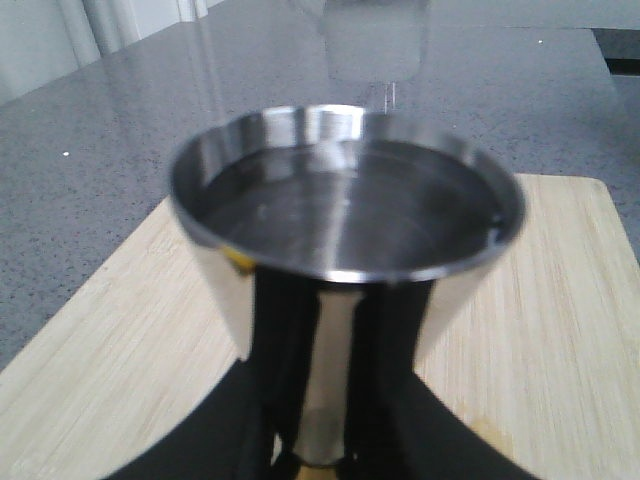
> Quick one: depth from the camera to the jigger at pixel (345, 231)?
10.7 centimeters.
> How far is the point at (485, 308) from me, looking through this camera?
The camera is 22.9 centimeters from the point at (485, 308).
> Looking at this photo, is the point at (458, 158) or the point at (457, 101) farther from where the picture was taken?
The point at (457, 101) is the more distant one.
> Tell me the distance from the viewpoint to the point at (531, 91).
The point at (531, 91) sits about 49.4 centimeters away.
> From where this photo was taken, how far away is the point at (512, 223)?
The point at (512, 223) sits about 7.3 centimeters away.
